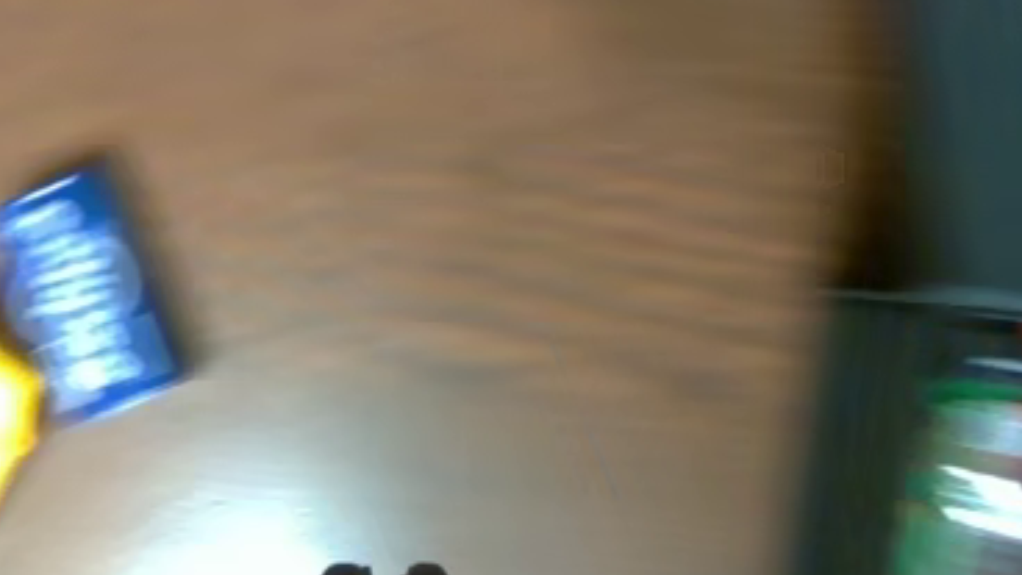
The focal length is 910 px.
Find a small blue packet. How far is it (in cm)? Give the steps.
Pixel: (79, 293)
Opposite edges: (37, 187), (123, 404)
Apparent span = sqrt((123 - 37)**2 + (404 - 187)**2) = 233 px
True span ~ 7.6 cm
Depth = focal length * true span / apparent span = 910 * 7.6 / 233 = 29.7 cm
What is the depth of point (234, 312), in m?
0.309
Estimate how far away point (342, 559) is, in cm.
31.0
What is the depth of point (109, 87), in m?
0.310
